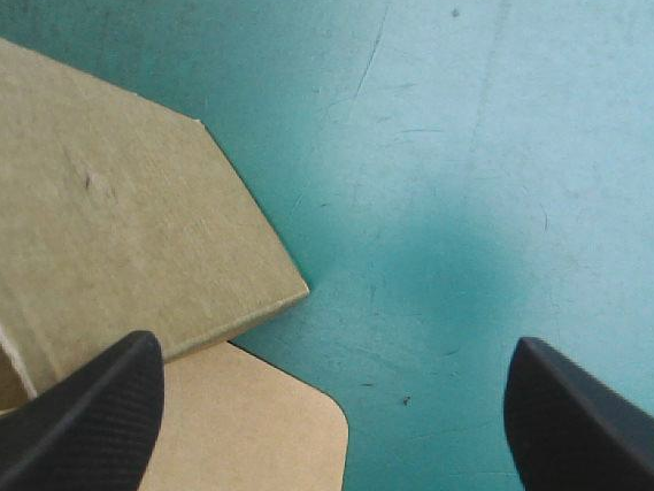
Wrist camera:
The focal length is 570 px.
Report the depth value at the spot at pixel 233,35. Answer in centimetres.
=> 27.8 centimeters
Give me the depth of the spot at pixel 451,299. Answer in centimetres.
=> 26.3 centimeters
How much is the distance from the spot at pixel 274,416 to the spot at pixel 233,35, in centimetres?
=> 18.8 centimeters
what is distance of the spot at pixel 525,104 to the camera
Answer in centimetres.
=> 25.1 centimeters
Along the viewing direction, how far away is the spot at pixel 283,321, in centimetres?
=> 28.0 centimeters
Estimate how far from the lens the spot at pixel 360,420 is. Answer in centimetres.
=> 27.6 centimeters
